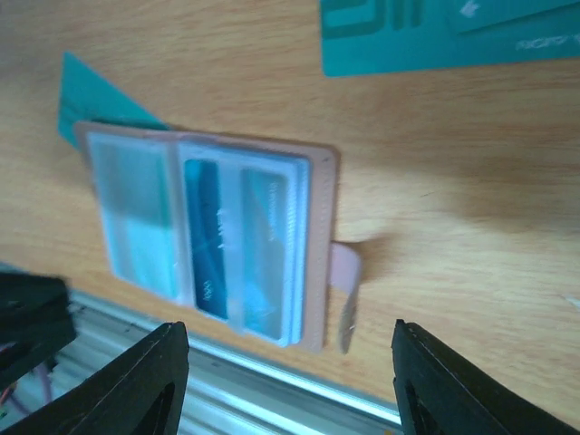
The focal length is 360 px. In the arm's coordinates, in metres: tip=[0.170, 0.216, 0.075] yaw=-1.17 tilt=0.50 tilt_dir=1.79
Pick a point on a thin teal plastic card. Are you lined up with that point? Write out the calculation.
Thin teal plastic card: pixel (372, 36)
Spot straight below the gripper: (365, 244)
Error right in the image: about -0.004 m
Error up in the image: about 0.079 m
Image right, in the arm's axes = (cos(yaw), sin(yaw)) = (cos(-1.17), sin(-1.17)) = (0.390, -0.921)
Image up, in the arm's axes = (-sin(yaw), cos(yaw)) = (0.921, 0.390)
Move = error right * image right + error up * image up = -0.004 * (0.390, -0.921) + 0.079 * (0.921, 0.390) = (0.071, 0.034) m
New position = tip + move = (0.170, 0.216) + (0.071, 0.034) = (0.241, 0.250) m
Length of the move = sqrt(0.071^2 + 0.034^2) = 0.079 m
Lined up (within 0.02 m)? 0.079 >= 0.02, so no
